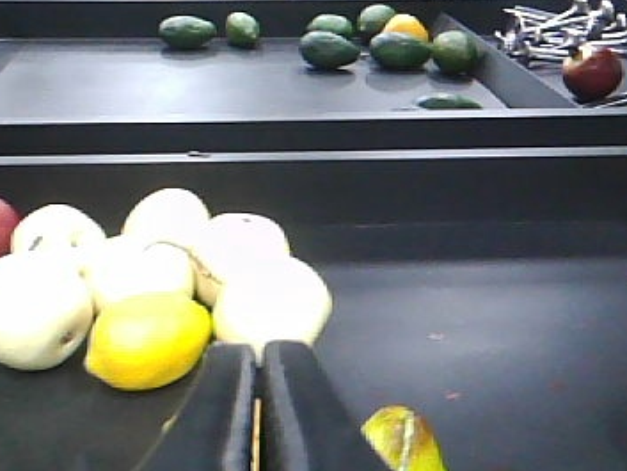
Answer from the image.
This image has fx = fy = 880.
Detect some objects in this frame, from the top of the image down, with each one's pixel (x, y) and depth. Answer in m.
- orange fruit: [407, 23], 1.429 m
- green avocado: [242, 29], 1.523 m
- green avocado: [182, 31], 1.499 m
- green avocado: [320, 48], 1.377 m
- green avocado: [391, 50], 1.382 m
- red apple: [590, 71], 1.194 m
- yellow lemon: [141, 342], 0.586 m

